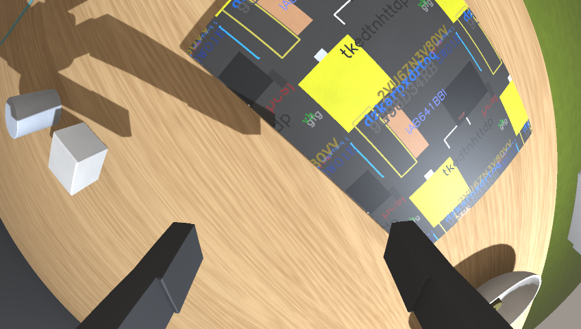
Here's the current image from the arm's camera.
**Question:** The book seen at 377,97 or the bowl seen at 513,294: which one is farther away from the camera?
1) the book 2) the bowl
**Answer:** 2) the bowl

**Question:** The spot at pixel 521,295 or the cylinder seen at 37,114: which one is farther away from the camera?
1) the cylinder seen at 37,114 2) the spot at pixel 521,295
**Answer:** 2) the spot at pixel 521,295

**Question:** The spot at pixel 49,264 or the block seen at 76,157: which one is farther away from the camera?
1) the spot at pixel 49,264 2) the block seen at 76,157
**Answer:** 1) the spot at pixel 49,264

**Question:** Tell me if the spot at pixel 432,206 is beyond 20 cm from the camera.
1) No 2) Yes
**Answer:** 1) No

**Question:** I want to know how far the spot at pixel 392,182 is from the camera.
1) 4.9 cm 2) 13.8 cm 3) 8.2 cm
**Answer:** 2) 13.8 cm

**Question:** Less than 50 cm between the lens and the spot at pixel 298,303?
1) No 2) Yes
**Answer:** 2) Yes

